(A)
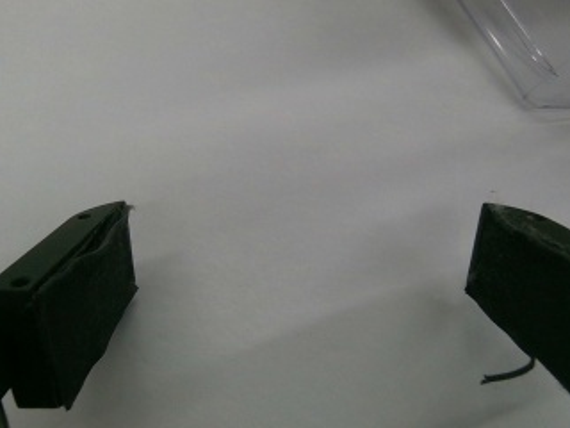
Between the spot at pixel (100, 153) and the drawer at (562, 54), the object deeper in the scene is the drawer at (562, 54).
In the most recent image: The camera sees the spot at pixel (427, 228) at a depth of 120 millimetres.
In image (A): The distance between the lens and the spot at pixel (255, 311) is 104 millimetres.
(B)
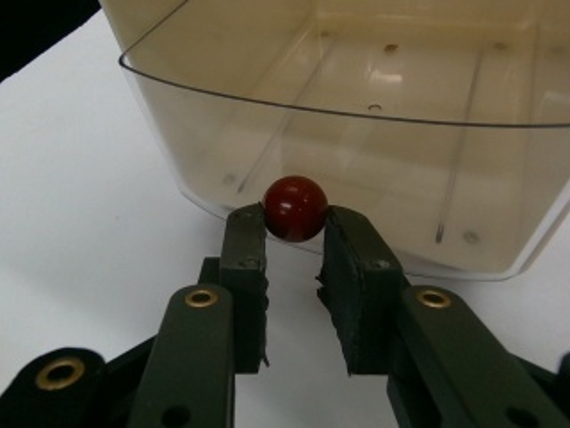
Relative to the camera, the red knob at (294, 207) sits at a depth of 102 millimetres.
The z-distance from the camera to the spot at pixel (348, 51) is 249 millimetres.
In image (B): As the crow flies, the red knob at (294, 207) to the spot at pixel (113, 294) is 99 millimetres.
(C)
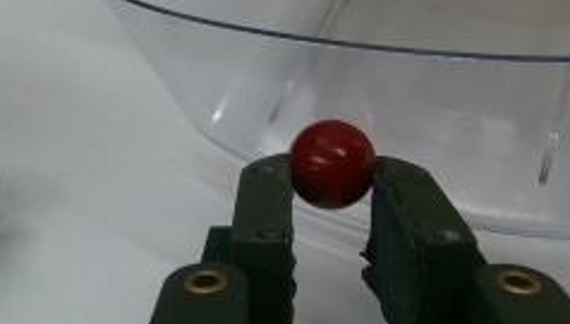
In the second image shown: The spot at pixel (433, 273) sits 147 millimetres from the camera.
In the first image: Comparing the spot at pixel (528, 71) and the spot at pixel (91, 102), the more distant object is the spot at pixel (528, 71).
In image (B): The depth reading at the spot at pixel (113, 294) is 158 millimetres.
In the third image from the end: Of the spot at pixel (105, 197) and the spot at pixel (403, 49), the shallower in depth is the spot at pixel (105, 197).
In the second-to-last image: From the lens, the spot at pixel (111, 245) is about 175 millimetres away.
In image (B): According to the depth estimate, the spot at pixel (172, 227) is 177 millimetres from the camera.
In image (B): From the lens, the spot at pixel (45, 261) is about 173 millimetres away.
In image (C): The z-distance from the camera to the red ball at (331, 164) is 100 millimetres.
